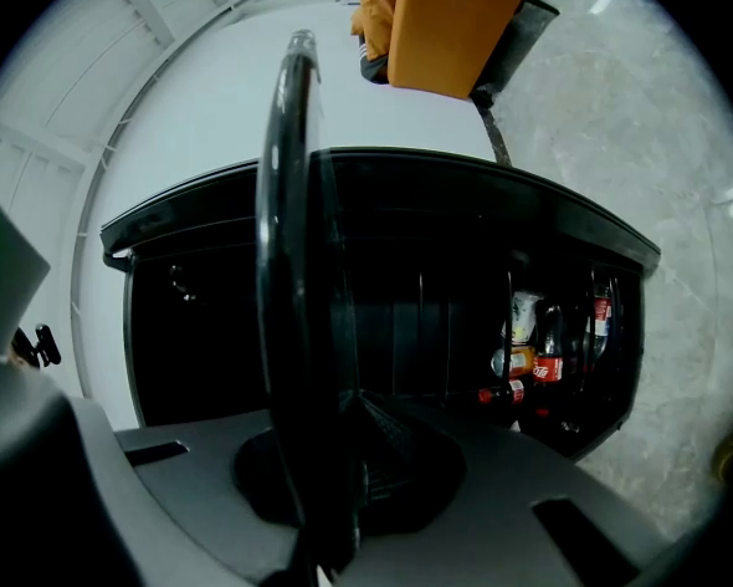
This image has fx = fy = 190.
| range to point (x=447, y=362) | 45.0cm |
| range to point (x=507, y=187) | 12.3cm |
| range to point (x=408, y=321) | 45.4cm |
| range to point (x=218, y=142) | 54.5cm |
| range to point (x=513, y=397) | 31.1cm |
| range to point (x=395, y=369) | 44.9cm |
